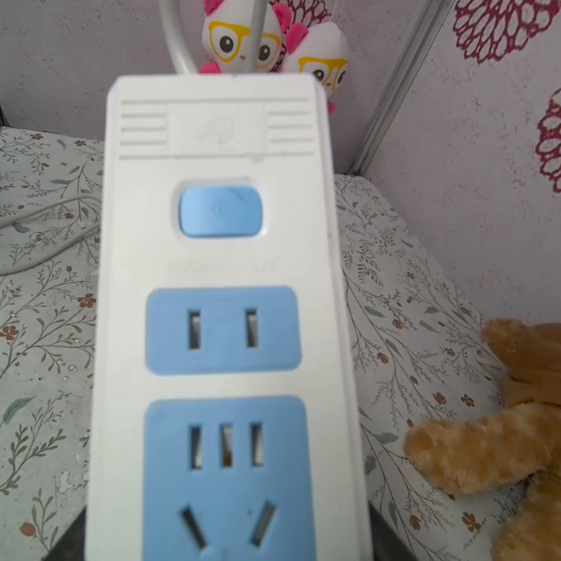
(1) Rotating the picture 90 degrees counterclockwise, which would sit farther right, the blue switch or the power strip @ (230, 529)?
(A) the power strip
(B) the blue switch
Solution: A
(2) Would a line sliding down from the top of the photo reach the power strip before the blue switch?
(A) yes
(B) no
Solution: B
